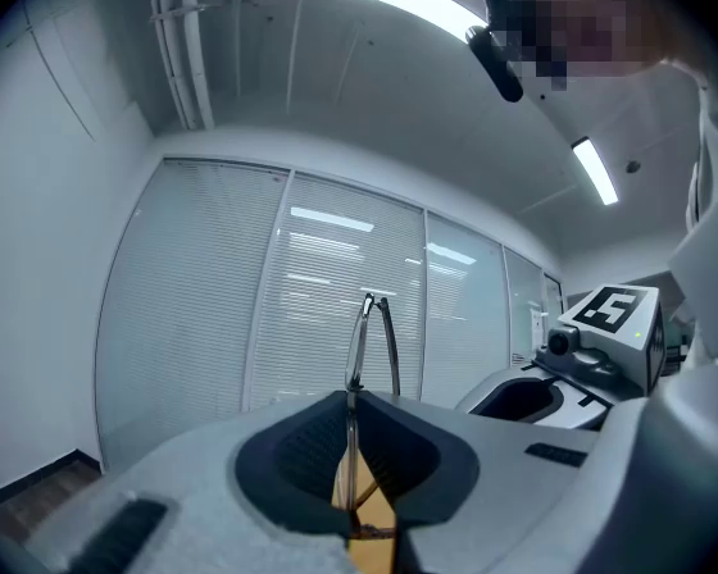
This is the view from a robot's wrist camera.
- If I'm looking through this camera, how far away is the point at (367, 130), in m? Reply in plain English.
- The camera depth at the point at (367, 130) is 1.57 meters.
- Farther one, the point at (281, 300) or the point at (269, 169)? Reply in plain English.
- As for the point at (281, 300) and the point at (269, 169), the farther away is the point at (269, 169).
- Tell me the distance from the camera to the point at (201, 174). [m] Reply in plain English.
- The distance from the camera to the point at (201, 174) is 1.03 meters.
